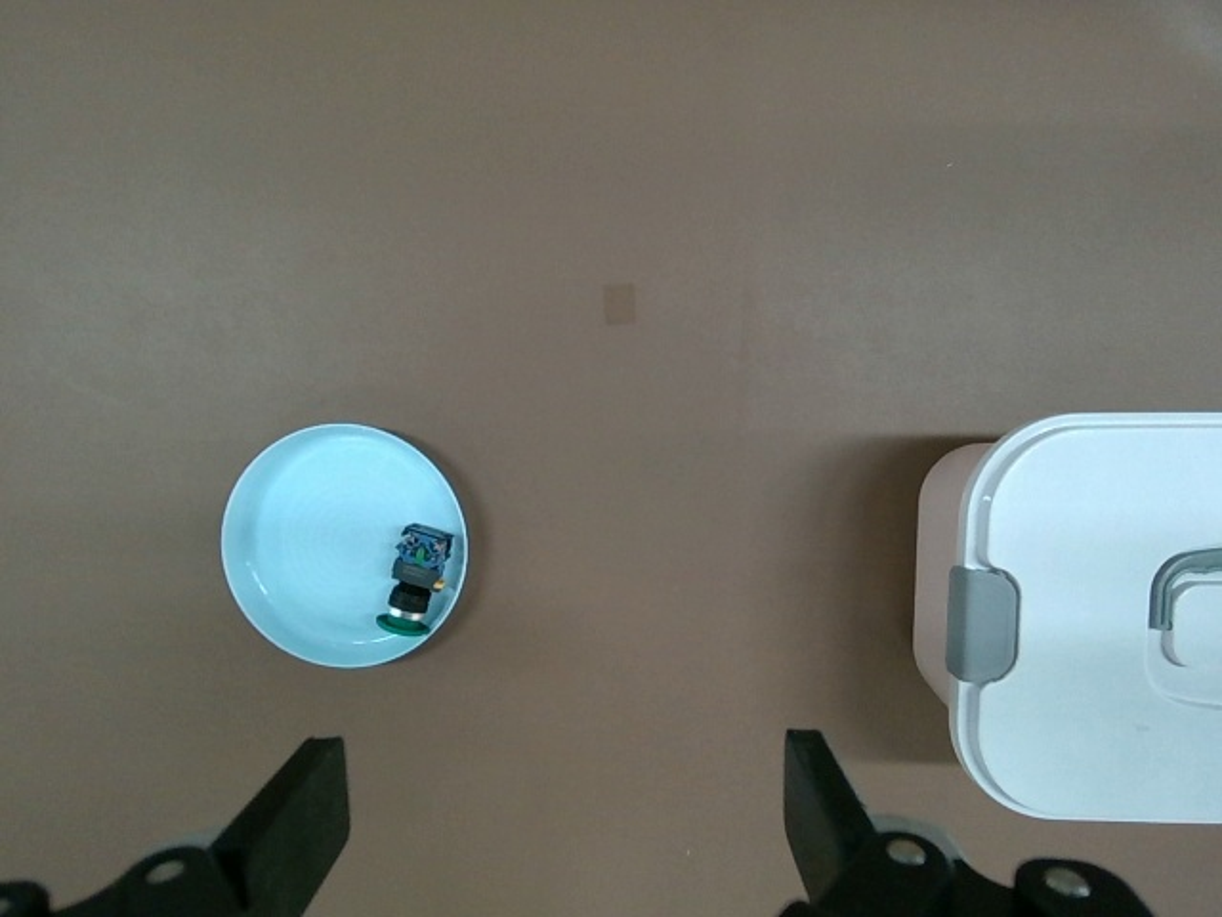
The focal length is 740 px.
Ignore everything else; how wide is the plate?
Around 7.2 inches.
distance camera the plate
Around 22.2 inches.
